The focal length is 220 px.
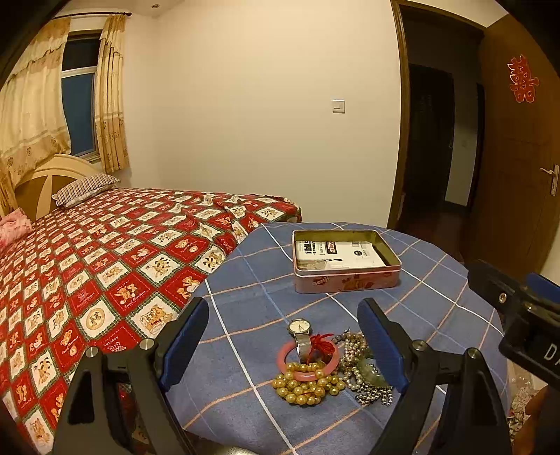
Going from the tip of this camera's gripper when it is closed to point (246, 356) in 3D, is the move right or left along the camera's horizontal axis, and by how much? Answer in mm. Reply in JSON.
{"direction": "left", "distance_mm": 45}

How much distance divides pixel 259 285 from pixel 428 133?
3.20 metres

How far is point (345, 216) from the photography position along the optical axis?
1.62m

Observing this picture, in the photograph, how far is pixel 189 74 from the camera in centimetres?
146.9

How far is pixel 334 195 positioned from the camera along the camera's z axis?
1.58 m

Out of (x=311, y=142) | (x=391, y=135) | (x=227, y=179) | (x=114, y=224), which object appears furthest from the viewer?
(x=227, y=179)

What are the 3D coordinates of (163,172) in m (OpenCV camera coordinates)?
(-1.371, -0.798, 2.123)

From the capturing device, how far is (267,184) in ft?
5.71

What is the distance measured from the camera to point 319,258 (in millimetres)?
456

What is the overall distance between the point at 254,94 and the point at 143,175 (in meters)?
1.53

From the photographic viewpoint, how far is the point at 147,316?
0.31 metres

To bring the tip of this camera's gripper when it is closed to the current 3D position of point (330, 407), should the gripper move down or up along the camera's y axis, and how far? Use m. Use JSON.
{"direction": "down", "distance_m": 0.152}

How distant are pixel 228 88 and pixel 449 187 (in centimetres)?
315.6

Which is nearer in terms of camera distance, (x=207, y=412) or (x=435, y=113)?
(x=207, y=412)

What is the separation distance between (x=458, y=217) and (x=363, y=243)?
3.19 m

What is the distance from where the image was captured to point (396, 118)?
3.749 feet

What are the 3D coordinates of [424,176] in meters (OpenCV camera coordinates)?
(2.057, -0.927, 2.514)

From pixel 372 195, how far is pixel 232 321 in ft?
4.78

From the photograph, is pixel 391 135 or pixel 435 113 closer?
pixel 391 135

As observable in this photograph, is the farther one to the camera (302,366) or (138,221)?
(138,221)

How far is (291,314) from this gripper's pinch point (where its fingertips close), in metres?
0.21

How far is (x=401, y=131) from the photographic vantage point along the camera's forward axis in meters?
1.17

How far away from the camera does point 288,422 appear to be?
0.556 ft

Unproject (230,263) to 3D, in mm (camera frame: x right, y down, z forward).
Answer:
(-105, 45, 431)

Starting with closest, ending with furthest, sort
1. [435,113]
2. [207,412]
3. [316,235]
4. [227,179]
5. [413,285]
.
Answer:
[207,412], [413,285], [316,235], [227,179], [435,113]

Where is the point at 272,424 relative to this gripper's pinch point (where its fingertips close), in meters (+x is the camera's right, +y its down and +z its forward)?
(-0.010, 0.159, 0.036)

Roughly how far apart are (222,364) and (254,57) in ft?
6.32
